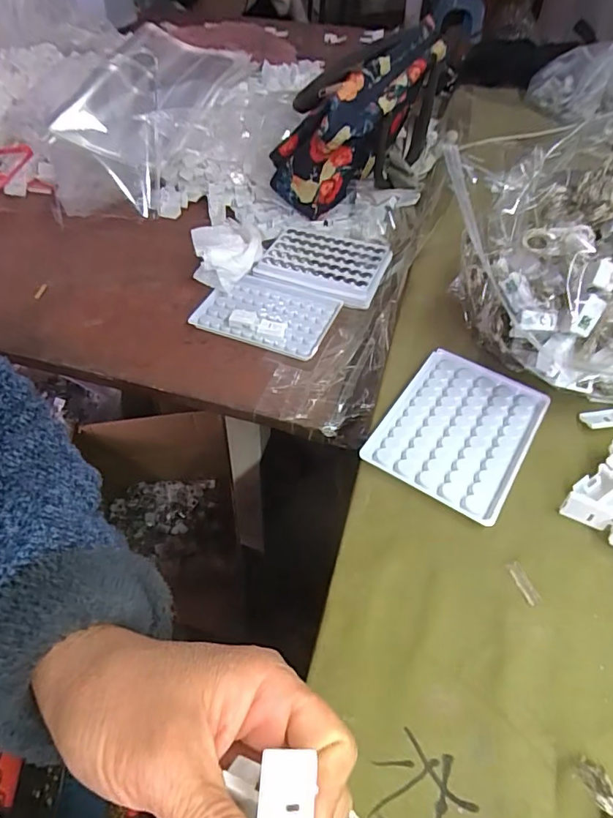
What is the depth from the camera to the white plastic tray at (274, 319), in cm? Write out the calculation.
Opposite edges: (208, 295), (327, 333)
Real span across the line of sight ≈ 12.3 cm
Span in pixels = √((327 - 208)² + (333 - 295)²) = 125 px
Focal length ≈ 500 px
Depth = focal length × real span / span in pixels = 500 × 12.3 / 125 = 49.2 cm
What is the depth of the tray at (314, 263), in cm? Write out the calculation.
Opposite edges: (271, 244), (381, 282)
Real span across the line of sight ≈ 12.5 cm
Span in pixels = √((381 - 271)² + (282 - 244)²) = 116 px
Depth = focal length × real span / span in pixels = 500 × 12.5 / 116 = 53.9 cm
